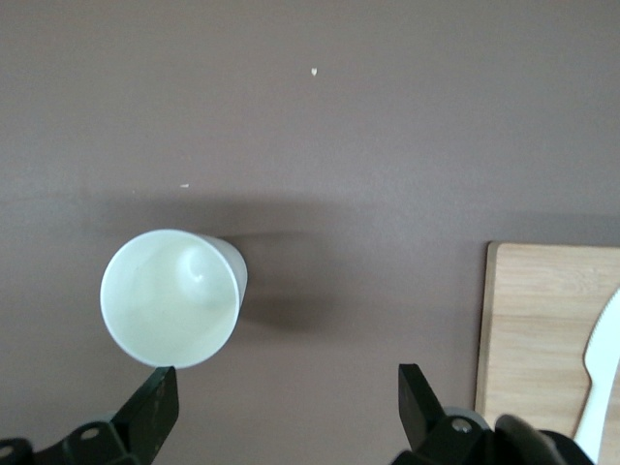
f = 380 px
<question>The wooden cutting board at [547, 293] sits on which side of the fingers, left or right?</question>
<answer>Pretty sure it's right.</answer>
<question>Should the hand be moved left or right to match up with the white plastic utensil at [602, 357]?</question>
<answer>That's right.</answer>
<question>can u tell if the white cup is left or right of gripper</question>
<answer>I'd say left.</answer>
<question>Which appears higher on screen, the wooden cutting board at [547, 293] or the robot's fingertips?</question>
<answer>The wooden cutting board at [547, 293] is higher in the image.</answer>
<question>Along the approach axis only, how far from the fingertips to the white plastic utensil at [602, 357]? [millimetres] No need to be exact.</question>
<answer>Roughly 93 mm.</answer>
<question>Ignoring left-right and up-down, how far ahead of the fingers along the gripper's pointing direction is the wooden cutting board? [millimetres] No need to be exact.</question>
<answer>Estimated 99 mm.</answer>
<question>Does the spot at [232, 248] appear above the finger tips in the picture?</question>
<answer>Yes.</answer>
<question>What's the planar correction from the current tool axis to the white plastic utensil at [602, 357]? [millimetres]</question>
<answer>Move 216 mm to the right and 39 mm down.</answer>
